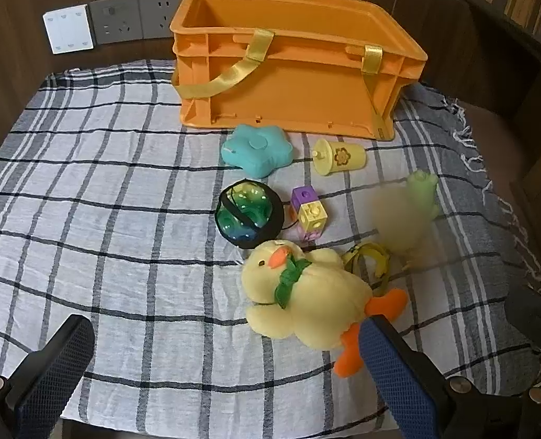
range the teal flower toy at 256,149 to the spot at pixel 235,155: 2.4 centimeters
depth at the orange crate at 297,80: 33.8 centimeters
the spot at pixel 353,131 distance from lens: 38.8 centimeters
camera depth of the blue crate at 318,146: Not in the image
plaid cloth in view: Yes
